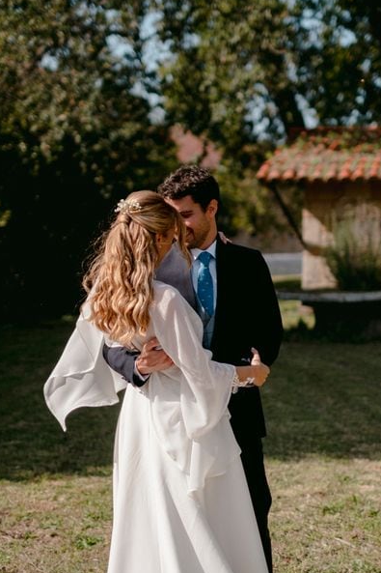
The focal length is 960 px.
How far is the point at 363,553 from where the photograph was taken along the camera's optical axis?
5.70 meters

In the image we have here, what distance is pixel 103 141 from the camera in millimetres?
21823

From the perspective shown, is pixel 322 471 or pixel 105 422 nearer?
pixel 322 471

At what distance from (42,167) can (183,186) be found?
52.2 feet

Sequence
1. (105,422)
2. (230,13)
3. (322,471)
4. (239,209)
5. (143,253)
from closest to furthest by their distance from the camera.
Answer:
(143,253) < (322,471) < (105,422) < (230,13) < (239,209)

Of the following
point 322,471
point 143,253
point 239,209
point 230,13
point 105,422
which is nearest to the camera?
point 143,253

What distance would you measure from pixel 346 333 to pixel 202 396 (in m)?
12.0

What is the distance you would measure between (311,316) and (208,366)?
53.3ft

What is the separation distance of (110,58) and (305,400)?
1352 cm

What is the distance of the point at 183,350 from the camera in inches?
144

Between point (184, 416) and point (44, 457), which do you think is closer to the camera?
point (184, 416)

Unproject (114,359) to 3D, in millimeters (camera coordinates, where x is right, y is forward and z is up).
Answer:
(-311, 3909, -299)

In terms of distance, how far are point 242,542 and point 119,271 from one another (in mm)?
1201

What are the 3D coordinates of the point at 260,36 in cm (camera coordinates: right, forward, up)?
(155, 2159, 549)

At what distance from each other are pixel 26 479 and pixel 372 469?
277 centimetres

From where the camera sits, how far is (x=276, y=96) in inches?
951

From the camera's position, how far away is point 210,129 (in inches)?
971

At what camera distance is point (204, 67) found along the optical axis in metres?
23.1

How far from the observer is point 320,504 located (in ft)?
22.0

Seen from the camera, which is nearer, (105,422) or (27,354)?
(105,422)

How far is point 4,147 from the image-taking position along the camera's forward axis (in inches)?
752

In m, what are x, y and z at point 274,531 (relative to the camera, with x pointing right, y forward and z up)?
(0.54, 6.16, -1.59)

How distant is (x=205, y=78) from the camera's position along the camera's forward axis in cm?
2294
